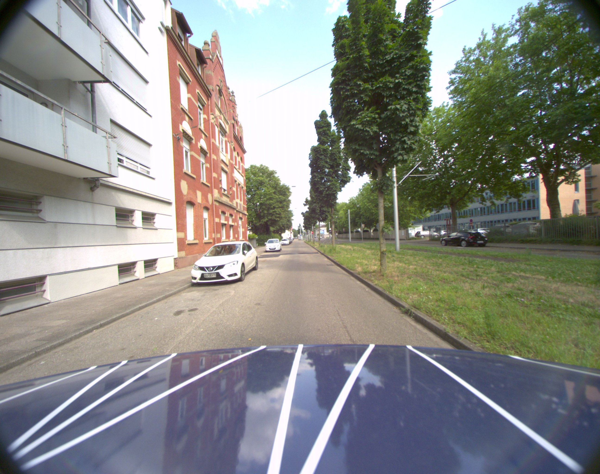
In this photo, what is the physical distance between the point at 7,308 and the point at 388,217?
50714 mm

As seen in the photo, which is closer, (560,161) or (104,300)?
(104,300)

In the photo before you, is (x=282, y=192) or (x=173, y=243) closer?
(x=173, y=243)

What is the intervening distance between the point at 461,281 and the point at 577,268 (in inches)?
196

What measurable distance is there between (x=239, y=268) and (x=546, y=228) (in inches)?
981

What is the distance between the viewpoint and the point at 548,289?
17.0 ft

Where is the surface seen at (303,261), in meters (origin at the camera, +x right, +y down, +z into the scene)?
(0.14, 1.49, 14.47)

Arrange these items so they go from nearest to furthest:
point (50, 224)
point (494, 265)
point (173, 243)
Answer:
point (50, 224)
point (494, 265)
point (173, 243)

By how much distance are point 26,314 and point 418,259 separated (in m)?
14.7

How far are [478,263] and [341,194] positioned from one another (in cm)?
1005

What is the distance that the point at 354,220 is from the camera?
59.5 metres

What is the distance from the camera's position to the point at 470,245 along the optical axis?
18.8 m

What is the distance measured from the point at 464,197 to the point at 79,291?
3539 centimetres

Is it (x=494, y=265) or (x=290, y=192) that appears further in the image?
(x=290, y=192)

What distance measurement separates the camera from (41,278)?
17.3 ft

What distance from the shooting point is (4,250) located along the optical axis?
465 cm

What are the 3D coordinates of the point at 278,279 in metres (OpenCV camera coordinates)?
(-0.94, 1.61, 8.61)

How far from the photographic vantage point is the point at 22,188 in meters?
4.99

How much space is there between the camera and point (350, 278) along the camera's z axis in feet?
27.4

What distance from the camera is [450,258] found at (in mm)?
11076

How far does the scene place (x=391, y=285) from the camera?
600 cm

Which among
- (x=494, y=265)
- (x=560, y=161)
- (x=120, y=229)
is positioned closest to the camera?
(x=120, y=229)

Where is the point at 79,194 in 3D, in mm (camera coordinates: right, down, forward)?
(-6624, -1340, 6286)
